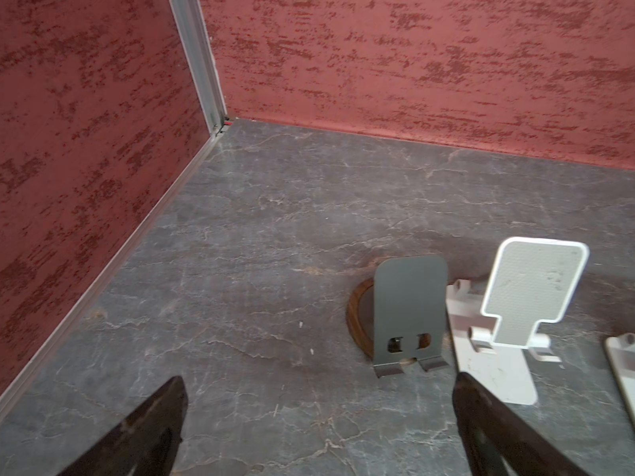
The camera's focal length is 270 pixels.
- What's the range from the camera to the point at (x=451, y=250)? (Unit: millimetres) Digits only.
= 351
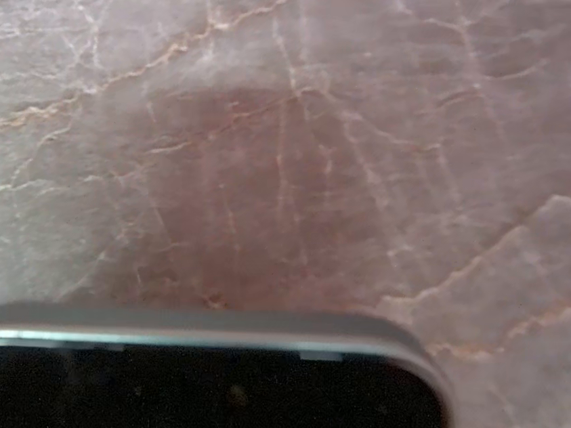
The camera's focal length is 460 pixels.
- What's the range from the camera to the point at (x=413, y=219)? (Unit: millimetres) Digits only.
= 126
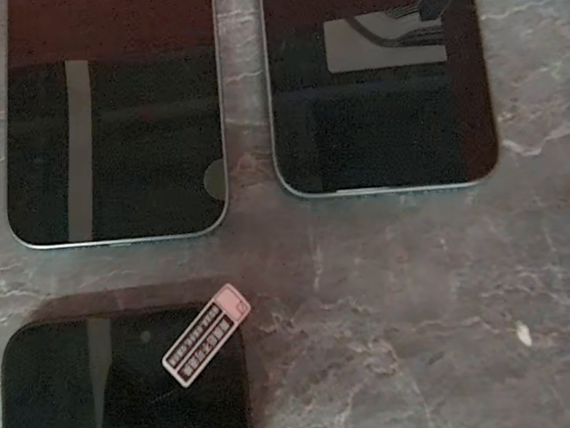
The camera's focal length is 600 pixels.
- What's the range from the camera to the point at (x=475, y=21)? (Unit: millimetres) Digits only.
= 201
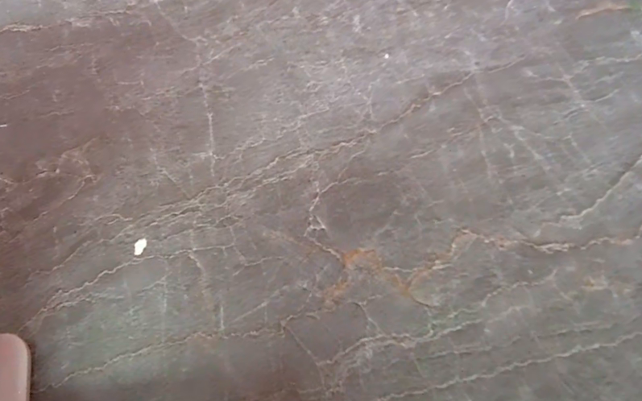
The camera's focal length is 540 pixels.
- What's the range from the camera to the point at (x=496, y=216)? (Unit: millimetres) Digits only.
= 248
